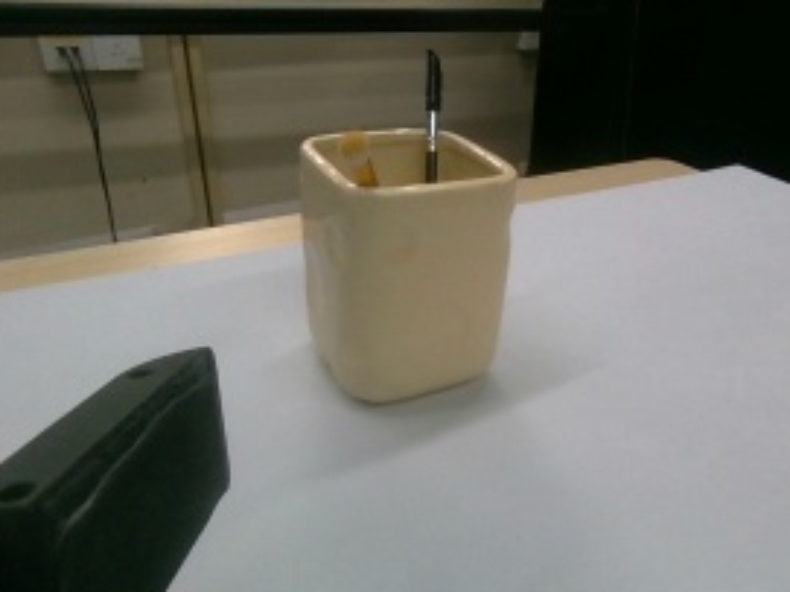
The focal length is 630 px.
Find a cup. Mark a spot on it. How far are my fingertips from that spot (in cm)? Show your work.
Where the fingertips would meet: at (516, 365), depth ~ 11.2 cm
Cup: at (403, 237), depth ~ 25.5 cm
Forward = object depth - fingertip depth = 25.5 - 11.2 = 14.3 cm
Right of the fingertips ~ -3.2 cm
Down from the fingertips ~ -4.3 cm
Straight-line distance = sqrt(forward**2 + right**2 + down**2) = sqrt(14.3**2 + (-3.2)**2 + (-4.3)**2) = 15.3 cm
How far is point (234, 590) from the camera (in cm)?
21.7
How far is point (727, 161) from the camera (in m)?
1.29
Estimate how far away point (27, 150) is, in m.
1.20
